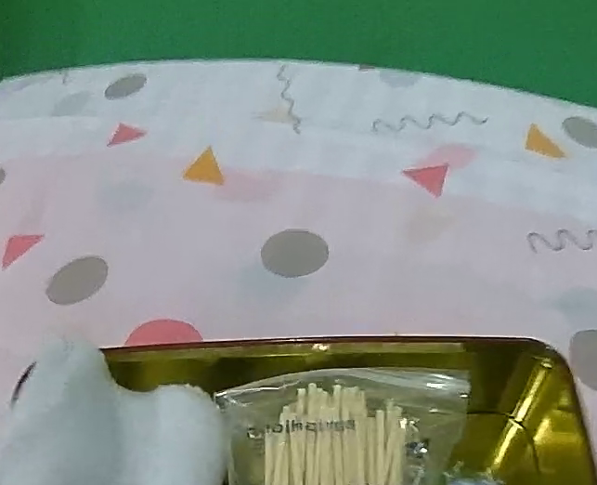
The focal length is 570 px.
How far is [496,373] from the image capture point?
0.169 metres

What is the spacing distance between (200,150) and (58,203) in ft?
0.284

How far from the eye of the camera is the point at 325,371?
0.162 metres

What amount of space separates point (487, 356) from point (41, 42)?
1.484 feet

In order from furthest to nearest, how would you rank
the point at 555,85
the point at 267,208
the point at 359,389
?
1. the point at 555,85
2. the point at 267,208
3. the point at 359,389

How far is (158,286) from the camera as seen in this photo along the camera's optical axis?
0.253 metres

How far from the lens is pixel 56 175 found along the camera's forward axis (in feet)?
1.084

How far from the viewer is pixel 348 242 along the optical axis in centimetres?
26.7

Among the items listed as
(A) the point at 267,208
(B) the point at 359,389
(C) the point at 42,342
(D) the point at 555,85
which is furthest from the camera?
(D) the point at 555,85

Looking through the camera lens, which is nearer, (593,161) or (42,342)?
(42,342)

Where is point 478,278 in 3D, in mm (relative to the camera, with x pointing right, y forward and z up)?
(80, 246, -14)

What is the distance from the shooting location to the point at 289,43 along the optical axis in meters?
0.400

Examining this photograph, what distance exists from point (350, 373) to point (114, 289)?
0.136 m

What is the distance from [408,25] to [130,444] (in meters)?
0.329

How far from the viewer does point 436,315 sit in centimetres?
23.3

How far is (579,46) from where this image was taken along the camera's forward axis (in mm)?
338

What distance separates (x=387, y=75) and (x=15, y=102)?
0.286 meters

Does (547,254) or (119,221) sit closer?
(547,254)

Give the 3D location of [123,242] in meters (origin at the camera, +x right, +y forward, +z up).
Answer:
(-0.087, 0.277, 0.003)

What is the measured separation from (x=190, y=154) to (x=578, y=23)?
25.8 cm

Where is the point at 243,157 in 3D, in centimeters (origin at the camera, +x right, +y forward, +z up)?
(-3.1, 32.1, 4.9)

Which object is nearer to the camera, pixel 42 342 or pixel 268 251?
pixel 42 342

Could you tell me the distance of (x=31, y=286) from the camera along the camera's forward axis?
261 millimetres
